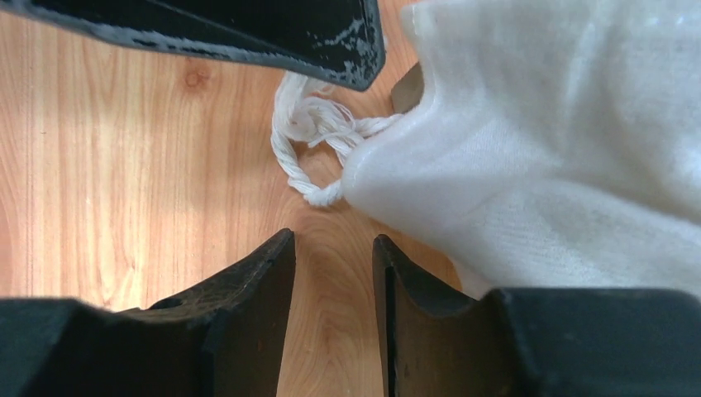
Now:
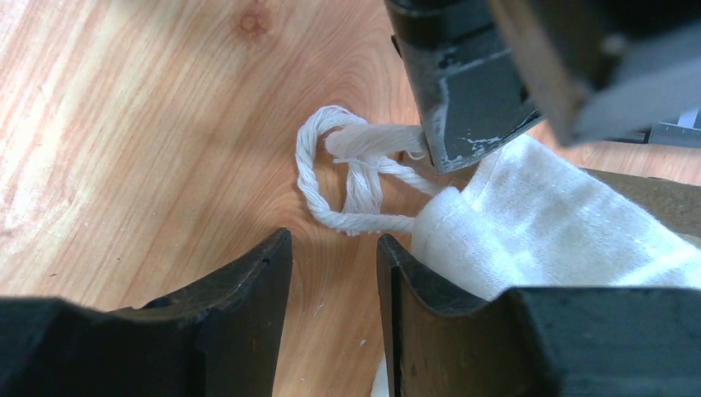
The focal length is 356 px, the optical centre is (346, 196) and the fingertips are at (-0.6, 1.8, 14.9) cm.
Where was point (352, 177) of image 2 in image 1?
[337, 152]
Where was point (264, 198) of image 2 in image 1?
[275, 207]
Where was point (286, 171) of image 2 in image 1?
[282, 176]
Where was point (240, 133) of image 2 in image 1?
[228, 164]
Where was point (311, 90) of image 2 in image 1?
[269, 101]
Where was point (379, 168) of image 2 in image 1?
[364, 130]
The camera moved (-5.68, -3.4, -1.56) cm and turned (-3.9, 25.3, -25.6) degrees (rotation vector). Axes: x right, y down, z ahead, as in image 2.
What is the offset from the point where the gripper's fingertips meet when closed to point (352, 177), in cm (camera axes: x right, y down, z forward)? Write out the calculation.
Same point in image 1: (337, 152)
Lens distortion: small
Corrected for the turn = (337, 152) rotated by (3.9, -25.3, 25.6) degrees = (201, 85)
Shift in x = 201 - 352 = -151 px
Pixels from centre = 201 - 346 = -145 px
Depth = (focal length * move right - pixels from centre * move ahead) / shift = (356 * (-5.68) - (-145) * (-1.56)) / (-151) = (-2022.08 - 226.2) / (-151) = -2248.28 / (-151) = 14.9 cm
Right of the camera = (x - centre x) * depth / focal length = (352 - 346) * 14.9 / 356 = 0.3 cm
Down from the camera = (y - centre y) * depth / focal length = (177 - 196) * 14.9 / 356 = -0.8 cm
From the fingertips = (right, down, depth) - fingertips = (0.3, -0.8, 14.9) - (-0.6, 1.8, 14.9) = (0.9, -2.6, 0.0) cm
Between the fingers? no
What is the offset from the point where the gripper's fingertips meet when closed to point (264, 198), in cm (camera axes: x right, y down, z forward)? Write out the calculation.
Same point in image 1: (275, 207)
Lens distortion: small
Corrected for the turn = (275, 207) rotated by (3.9, -25.3, 25.6) degrees = (96, 104)
Shift in x = 96 - 264 = -168 px
Pixels from centre = 96 - 346 = -250 px
Depth = (focal length * move right - pixels from centre * move ahead) / shift = (356 * (-5.68) - (-250) * (-1.56)) / (-168) = (-2022.08 - 390) / (-168) = -2412.08 / (-168) = 14.4 cm
Right of the camera = (x - centre x) * depth / focal length = (264 - 346) * 14.4 / 356 = -3.3 cm
Down from the camera = (y - centre y) * depth / focal length = (198 - 196) * 14.4 / 356 = 0.1 cm
From the fingertips = (right, down, depth) - fingertips = (-3.3, 0.1, 14.4) - (-0.6, 1.8, 14.9) = (-2.7, -1.7, -0.5) cm
Between the fingers? maybe
